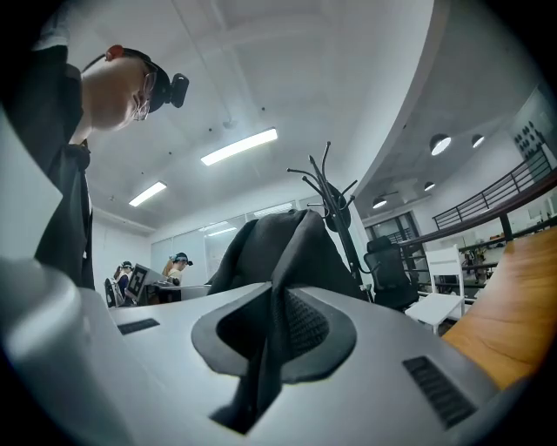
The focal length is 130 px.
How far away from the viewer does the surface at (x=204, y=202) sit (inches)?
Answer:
120 in
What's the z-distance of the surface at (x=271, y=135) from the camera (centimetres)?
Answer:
163 cm
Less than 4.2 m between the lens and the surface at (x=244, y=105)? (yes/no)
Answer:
Yes
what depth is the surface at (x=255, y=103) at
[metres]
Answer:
1.80 m
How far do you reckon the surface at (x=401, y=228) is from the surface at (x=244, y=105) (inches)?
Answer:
296 in
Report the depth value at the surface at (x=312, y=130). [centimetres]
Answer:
237 cm
